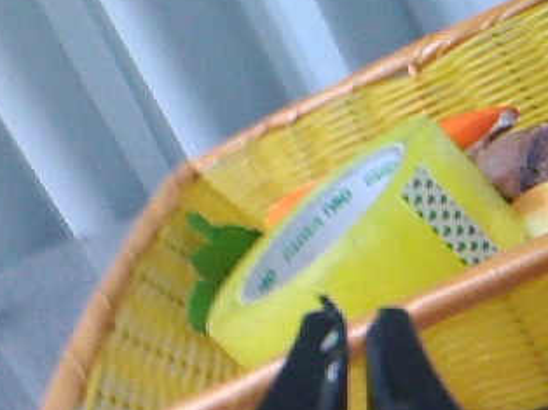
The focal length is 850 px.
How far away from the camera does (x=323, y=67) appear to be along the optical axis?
2.241ft

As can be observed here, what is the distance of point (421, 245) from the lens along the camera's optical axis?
266 millimetres

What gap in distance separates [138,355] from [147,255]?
0.076 metres

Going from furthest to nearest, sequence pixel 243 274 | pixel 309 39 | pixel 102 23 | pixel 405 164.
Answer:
1. pixel 102 23
2. pixel 309 39
3. pixel 243 274
4. pixel 405 164

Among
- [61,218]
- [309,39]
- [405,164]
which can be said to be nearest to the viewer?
[405,164]

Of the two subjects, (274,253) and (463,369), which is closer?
(463,369)

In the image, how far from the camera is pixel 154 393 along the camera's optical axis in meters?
0.330

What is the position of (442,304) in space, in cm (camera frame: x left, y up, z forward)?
(-4.4, -2.6, 22.1)

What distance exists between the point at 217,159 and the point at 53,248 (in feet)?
1.069

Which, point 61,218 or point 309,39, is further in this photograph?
point 61,218

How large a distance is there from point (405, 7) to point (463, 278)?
49.7cm

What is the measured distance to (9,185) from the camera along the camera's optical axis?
810 mm

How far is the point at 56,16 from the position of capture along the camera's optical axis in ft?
2.409

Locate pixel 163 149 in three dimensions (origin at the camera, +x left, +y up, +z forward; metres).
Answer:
(0.099, 0.050, 0.772)

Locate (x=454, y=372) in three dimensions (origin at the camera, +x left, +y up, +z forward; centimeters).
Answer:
(-5.3, -4.9, 25.3)

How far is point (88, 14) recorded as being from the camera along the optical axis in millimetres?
732

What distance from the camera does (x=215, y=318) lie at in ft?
1.029

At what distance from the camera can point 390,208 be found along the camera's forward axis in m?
0.266

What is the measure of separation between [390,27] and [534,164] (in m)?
0.348

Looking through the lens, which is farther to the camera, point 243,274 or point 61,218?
point 61,218

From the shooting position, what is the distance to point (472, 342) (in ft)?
0.791

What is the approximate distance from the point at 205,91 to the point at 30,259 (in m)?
0.229

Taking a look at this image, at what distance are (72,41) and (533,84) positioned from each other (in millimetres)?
430
